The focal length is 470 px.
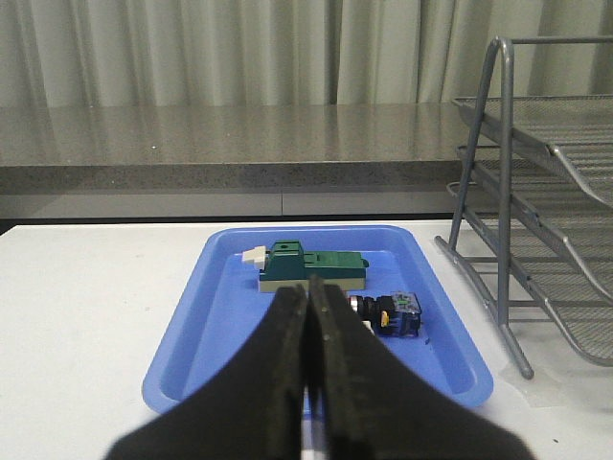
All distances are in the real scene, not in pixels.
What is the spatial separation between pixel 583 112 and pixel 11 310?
2.383ft

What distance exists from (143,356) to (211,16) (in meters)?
0.998

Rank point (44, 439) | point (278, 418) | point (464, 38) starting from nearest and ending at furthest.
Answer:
point (278, 418) → point (44, 439) → point (464, 38)

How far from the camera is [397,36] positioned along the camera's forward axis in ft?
3.992

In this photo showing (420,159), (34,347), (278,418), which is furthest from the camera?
(420,159)

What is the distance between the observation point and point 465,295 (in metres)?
0.522

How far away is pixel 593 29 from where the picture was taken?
1.200m

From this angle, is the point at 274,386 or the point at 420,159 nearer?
the point at 274,386

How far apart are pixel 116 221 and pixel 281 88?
68.6cm

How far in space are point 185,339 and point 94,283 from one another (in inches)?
8.15

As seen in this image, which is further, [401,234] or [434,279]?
[401,234]

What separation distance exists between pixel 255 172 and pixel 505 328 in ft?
1.343

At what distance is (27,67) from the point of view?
4.109 ft

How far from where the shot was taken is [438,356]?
416mm

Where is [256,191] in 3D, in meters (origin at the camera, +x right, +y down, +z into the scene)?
(-0.078, -0.027, 0.718)

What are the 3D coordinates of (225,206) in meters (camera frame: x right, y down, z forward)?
(-0.127, -0.004, 0.730)

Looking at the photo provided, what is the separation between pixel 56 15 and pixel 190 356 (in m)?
1.140

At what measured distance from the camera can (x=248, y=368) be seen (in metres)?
0.077

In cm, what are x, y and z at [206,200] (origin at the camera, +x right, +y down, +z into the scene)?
(-15.6, -1.2, 72.5)

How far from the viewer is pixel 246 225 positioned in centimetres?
71.7

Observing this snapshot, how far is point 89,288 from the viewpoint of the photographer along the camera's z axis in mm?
548

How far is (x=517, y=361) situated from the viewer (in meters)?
0.401

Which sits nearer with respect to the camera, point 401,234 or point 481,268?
point 481,268
